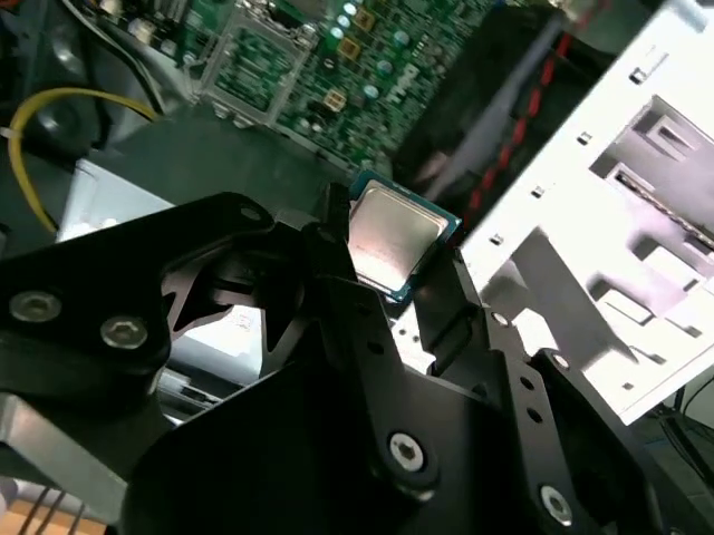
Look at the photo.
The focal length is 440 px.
1. How far back from the lens is the point at [500, 156] in inches? Just the number.
6.2
2. What's the camera depth reading for the point at [521, 268] in inches? Just the number.
13.4
3. what depth is the point at [202, 169] at
(Unit: inches) Just the number.
8.3
